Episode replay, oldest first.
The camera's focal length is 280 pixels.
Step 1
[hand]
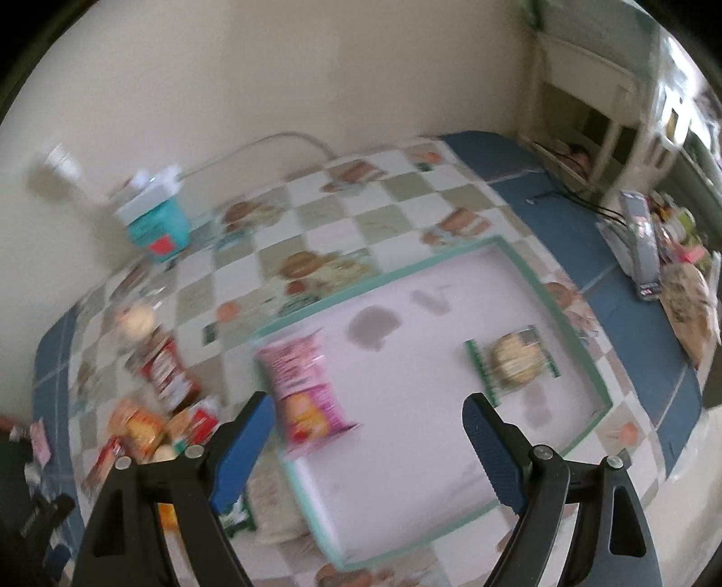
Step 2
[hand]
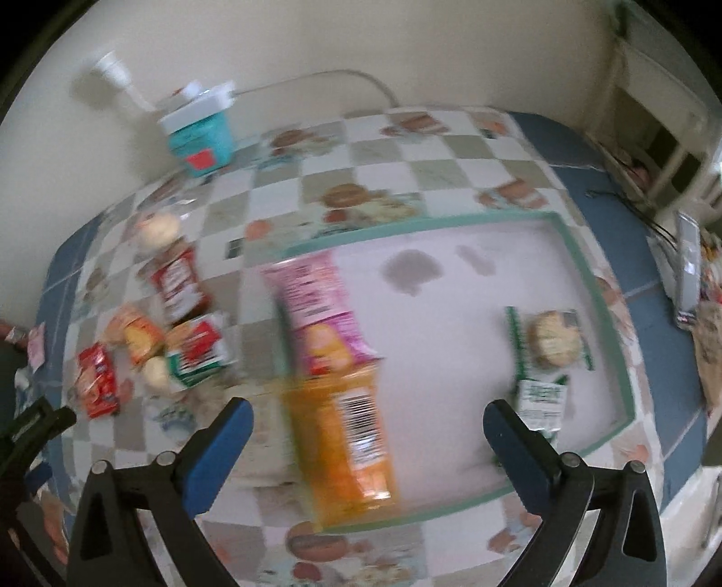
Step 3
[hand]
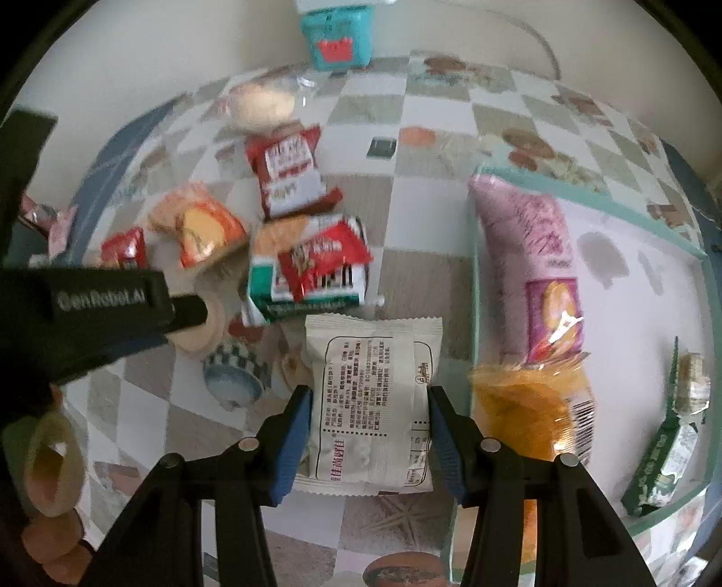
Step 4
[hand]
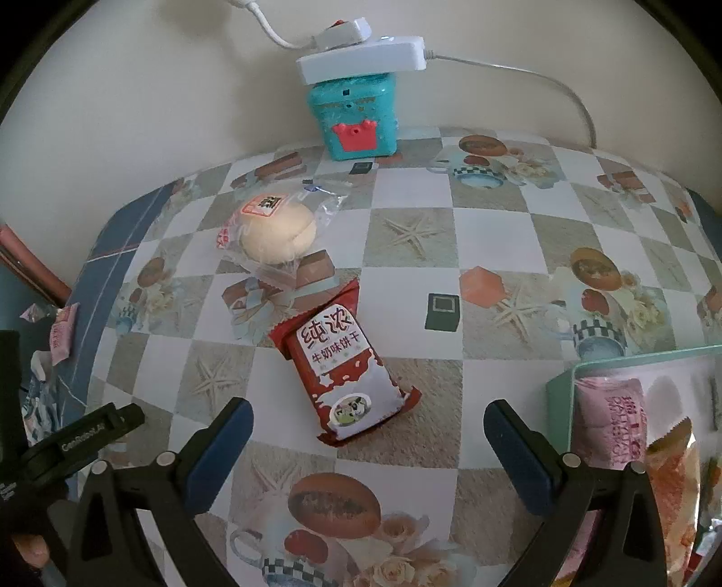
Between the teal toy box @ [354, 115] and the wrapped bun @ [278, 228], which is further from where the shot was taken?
teal toy box

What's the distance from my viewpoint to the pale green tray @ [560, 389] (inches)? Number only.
5

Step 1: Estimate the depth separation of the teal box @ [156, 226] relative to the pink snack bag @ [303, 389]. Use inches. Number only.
3

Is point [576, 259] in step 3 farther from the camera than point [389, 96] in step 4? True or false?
false

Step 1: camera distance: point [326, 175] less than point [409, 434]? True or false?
false

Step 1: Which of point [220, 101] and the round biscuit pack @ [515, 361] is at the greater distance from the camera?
point [220, 101]

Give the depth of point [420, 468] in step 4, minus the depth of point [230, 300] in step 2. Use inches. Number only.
-5

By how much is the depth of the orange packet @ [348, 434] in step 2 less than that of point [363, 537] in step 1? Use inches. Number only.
1

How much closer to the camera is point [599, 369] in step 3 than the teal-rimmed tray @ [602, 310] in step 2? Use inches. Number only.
3

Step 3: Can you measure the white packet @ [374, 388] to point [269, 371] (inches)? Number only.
3

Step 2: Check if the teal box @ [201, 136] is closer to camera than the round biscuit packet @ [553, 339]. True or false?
false

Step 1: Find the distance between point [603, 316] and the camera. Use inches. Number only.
10

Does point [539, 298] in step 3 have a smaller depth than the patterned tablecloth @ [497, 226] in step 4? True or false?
true

